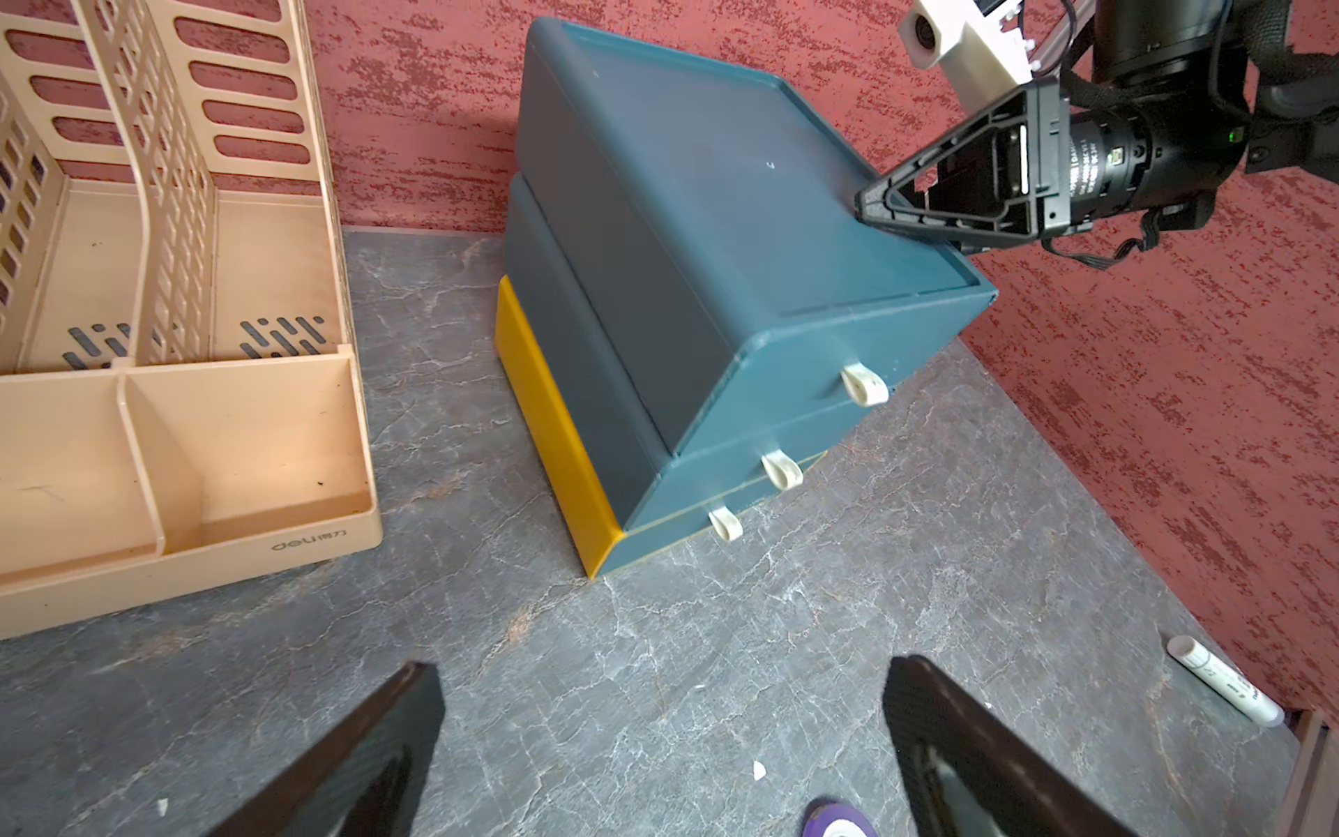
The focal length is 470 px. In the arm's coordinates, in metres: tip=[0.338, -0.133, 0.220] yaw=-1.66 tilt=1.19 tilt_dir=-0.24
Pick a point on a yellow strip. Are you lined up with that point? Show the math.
Yellow strip: at (565, 457)
Where the gripper would land if lowered straight down: (524, 774)
Gap right in the picture: about -0.009 m, ignoring height (the point only appears right of the landing spot because of the viewpoint)
Gap up in the picture: about 0.150 m
Picture right, in the arm's axes = (cos(yaw), sin(yaw)) = (cos(-1.66), sin(-1.66)) = (-0.089, -0.996)
Picture up, in the arm's axes = (-sin(yaw), cos(yaw)) = (0.996, -0.089)
Move = gap right * picture right + gap up * picture up = -0.009 * (-0.089, -0.996) + 0.150 * (0.996, -0.089) = (0.150, -0.004) m
New position = tip + move = (0.338, -0.133) + (0.150, -0.004) = (0.488, -0.137) m
Distance to move = sqrt(0.150^2 + (-0.004)^2) = 0.150 m
Lined up (within 0.02 m)? 0.150 >= 0.02, so no
